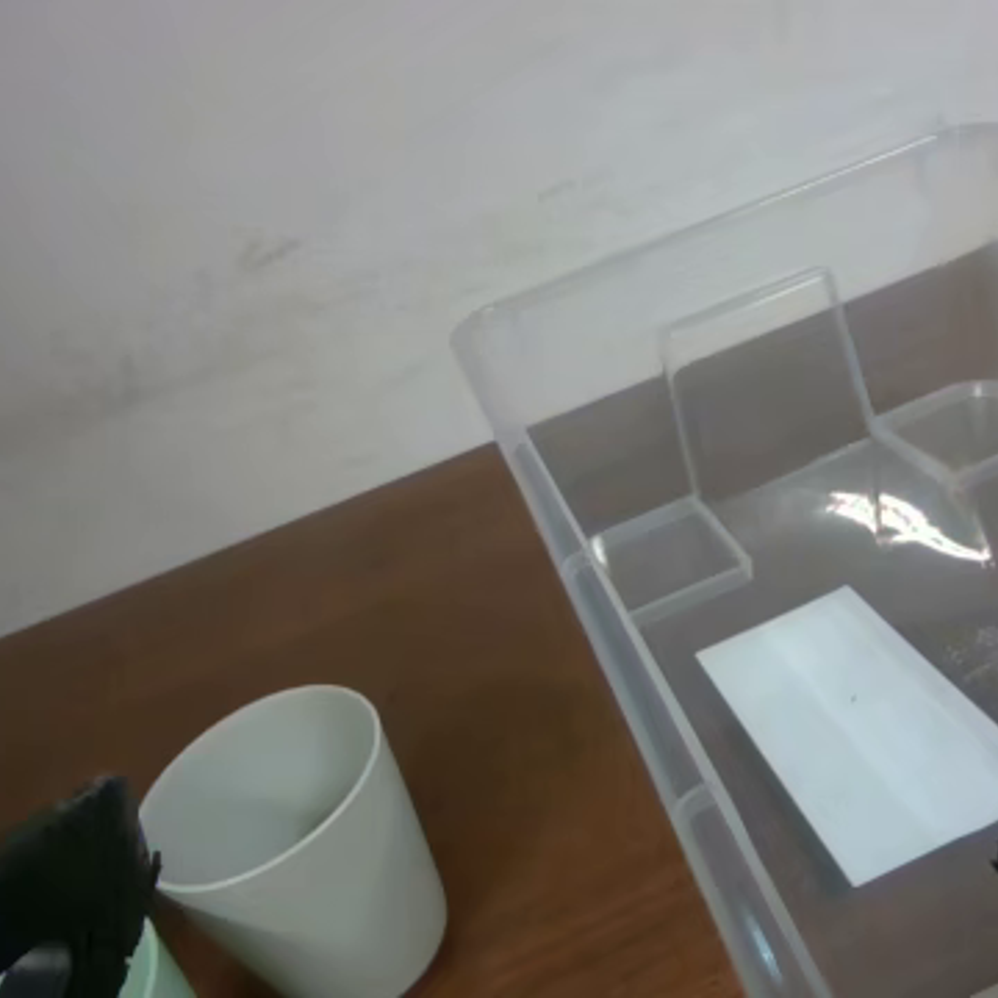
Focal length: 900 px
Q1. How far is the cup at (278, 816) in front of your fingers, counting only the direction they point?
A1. Around 0.159 metres to go.

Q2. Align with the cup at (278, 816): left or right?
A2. Confirmed: left.

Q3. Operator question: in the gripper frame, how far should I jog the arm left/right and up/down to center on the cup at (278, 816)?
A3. It's 0.105 metres left and 0.161 metres down.

